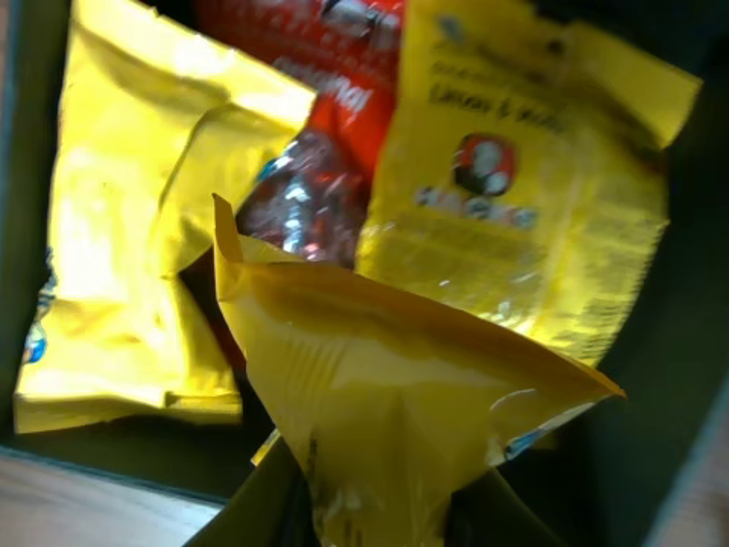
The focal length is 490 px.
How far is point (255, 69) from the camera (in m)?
0.126
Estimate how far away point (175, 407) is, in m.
0.147
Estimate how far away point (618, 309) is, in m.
0.152
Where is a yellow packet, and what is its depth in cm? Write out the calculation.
Position in the image: (517, 222)
Edges: (394, 118), (664, 224)
Size in pixels = √((664 - 394)² + (224 - 118)²) = 290 px
True size ≈ 8.7 cm
Depth = focal length × true size / size in pixels = 490 × 8.7 / 290 = 14.7 cm
